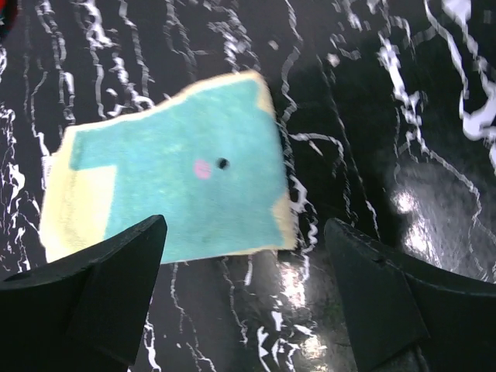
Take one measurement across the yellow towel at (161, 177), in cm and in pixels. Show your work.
Physical size ≈ 13.4 cm
Endpoints: (153, 107), (171, 262)
Size in pixels = √((171 - 153)² + (262 - 107)²) = 156 px
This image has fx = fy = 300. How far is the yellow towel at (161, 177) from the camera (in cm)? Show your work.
Depth = focal length × physical size / size in pixels = 300 × 13.4 / 156 = 25.8 cm
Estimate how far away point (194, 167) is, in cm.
23.6
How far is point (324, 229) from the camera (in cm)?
21.4
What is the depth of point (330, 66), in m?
0.22
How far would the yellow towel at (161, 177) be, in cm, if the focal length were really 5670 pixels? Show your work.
Depth = focal length × physical size / size in pixels = 5670 × 13.4 / 156 = 487.0 cm
